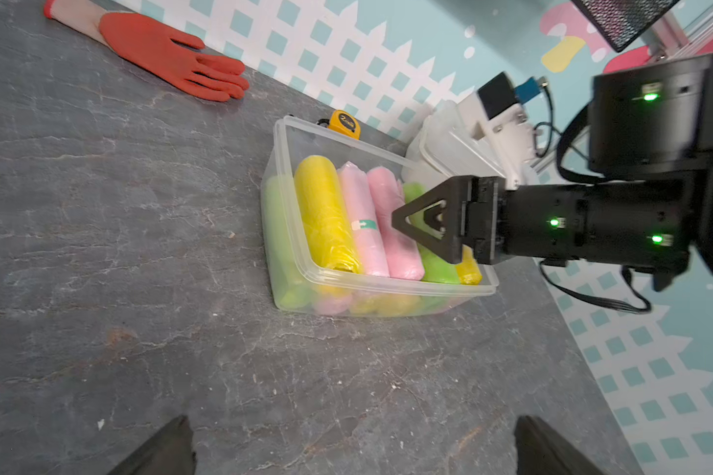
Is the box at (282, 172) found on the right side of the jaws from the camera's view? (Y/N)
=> N
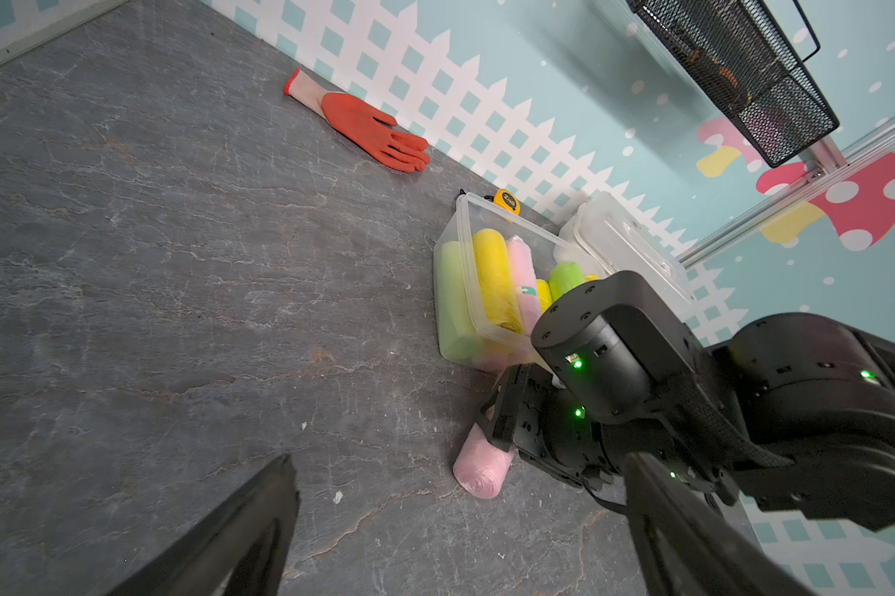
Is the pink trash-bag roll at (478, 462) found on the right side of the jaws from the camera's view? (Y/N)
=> Y
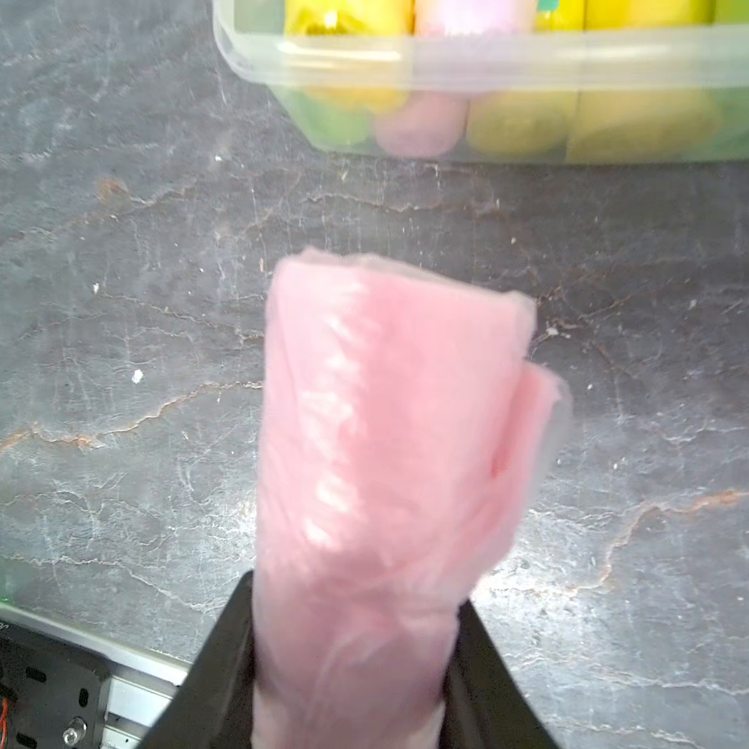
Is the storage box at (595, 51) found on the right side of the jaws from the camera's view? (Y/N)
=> Y
